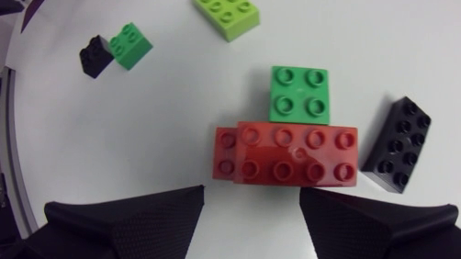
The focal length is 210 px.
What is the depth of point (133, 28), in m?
0.143
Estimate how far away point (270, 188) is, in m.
0.136
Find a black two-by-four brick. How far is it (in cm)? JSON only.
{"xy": [389, 164], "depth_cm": 11.4}
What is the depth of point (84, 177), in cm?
14.7
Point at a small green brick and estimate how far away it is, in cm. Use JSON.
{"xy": [300, 102], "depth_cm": 10.5}
